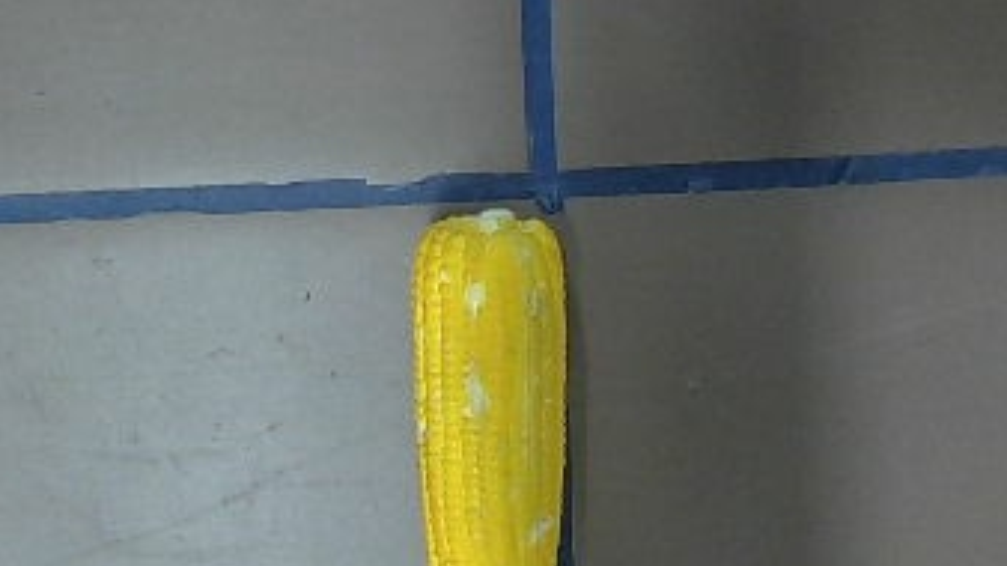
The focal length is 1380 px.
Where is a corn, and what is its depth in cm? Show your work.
Pixel: (493, 302)
Opposite edges: (421, 476), (561, 476)
Size in the image = 561 − 421 = 140 px
True size ≈ 4.7 cm
Distance = focal length × true size ÷ size in the image = 1380 × 4.7 ÷ 140 = 46.3 cm
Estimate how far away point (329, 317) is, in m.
0.487
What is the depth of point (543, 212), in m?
0.479
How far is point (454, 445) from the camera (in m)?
0.439
